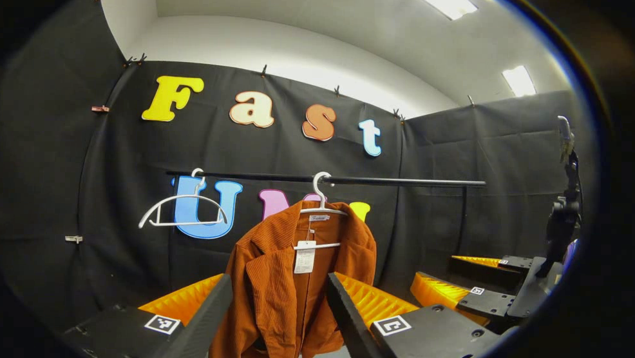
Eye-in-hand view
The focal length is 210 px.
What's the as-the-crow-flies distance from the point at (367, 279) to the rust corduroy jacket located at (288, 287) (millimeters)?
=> ~218 mm
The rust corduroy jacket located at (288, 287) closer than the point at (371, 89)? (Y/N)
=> Y
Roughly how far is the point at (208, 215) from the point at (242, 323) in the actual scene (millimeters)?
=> ~598 mm
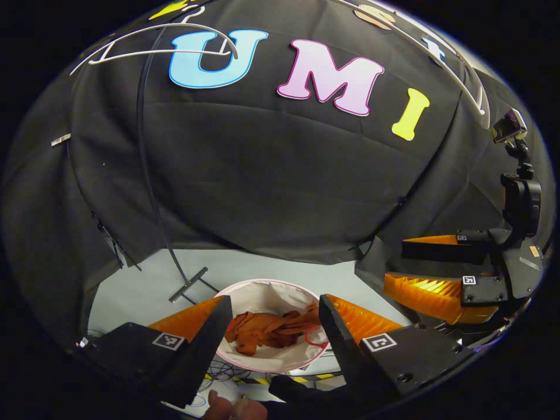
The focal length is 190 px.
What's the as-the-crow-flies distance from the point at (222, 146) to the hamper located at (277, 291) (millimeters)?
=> ~626 mm
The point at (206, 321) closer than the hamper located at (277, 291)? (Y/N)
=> Y
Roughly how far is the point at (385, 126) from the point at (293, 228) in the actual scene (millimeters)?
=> ~747 mm
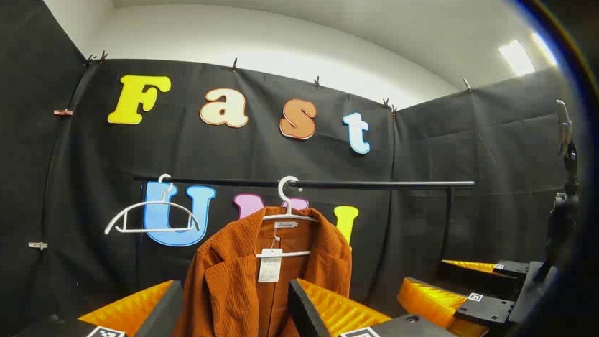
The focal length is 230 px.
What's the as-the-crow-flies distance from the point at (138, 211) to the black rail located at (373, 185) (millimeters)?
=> ~881 mm
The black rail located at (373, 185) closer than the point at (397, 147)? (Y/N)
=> Y
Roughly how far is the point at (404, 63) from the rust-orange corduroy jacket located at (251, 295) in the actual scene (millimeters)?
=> ~2387 mm
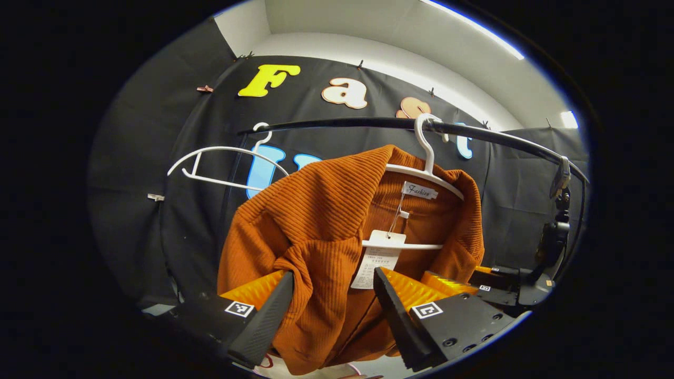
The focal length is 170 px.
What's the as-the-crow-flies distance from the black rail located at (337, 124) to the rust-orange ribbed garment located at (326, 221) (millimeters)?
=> ~187 mm
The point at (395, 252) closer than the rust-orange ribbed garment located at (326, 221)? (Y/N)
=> N
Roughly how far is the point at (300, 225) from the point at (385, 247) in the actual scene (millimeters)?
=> ~98 mm
